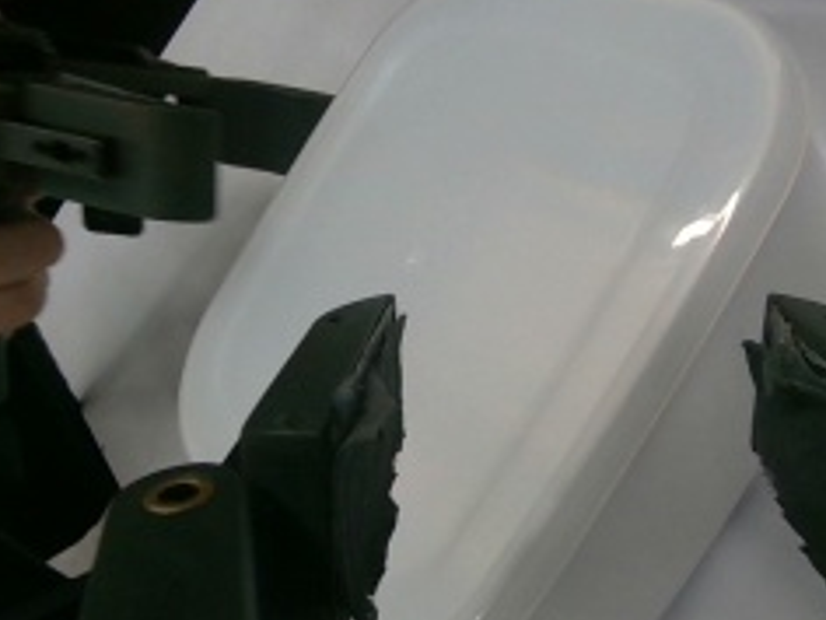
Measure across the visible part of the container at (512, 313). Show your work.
Actual size ~ 12.2 cm
Edge pixels: (280, 193), (754, 486)
Size in the image = sqrt((754 - 280)**2 + (486 - 193)**2) = 557 px
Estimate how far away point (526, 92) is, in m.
0.140
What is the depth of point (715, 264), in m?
0.109
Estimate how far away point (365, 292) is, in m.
0.147
